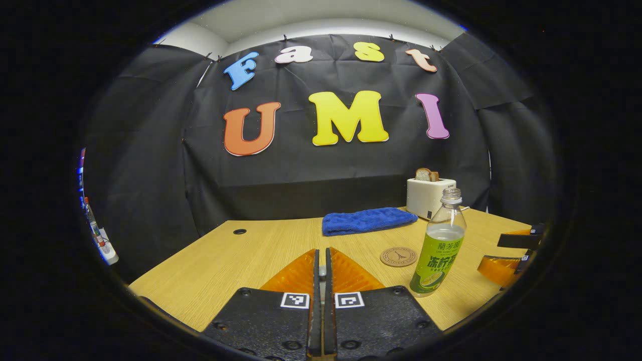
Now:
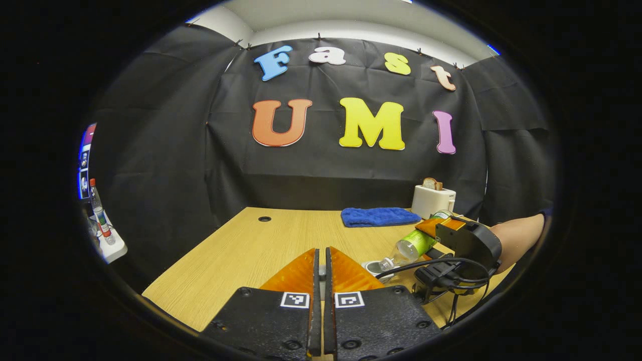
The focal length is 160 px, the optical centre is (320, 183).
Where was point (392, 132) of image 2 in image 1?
[372, 122]
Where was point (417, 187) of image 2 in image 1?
[409, 181]
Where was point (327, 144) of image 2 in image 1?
[300, 145]
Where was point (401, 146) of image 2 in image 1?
[384, 137]
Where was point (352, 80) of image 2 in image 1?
[321, 75]
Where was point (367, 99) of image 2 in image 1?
[339, 91]
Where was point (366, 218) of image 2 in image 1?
[348, 224]
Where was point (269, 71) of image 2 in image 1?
[237, 79]
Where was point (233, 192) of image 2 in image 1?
[215, 206]
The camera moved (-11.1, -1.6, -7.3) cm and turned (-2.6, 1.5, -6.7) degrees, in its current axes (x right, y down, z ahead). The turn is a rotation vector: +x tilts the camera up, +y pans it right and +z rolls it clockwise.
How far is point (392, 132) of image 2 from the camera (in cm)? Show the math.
In image 1: (372, 122)
Lens distortion: too large to triangulate
Estimated depth ≈ 68.7 cm
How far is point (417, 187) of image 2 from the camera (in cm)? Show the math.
In image 1: (409, 181)
Lens distortion: too large to triangulate
Estimated depth ≈ 63.2 cm
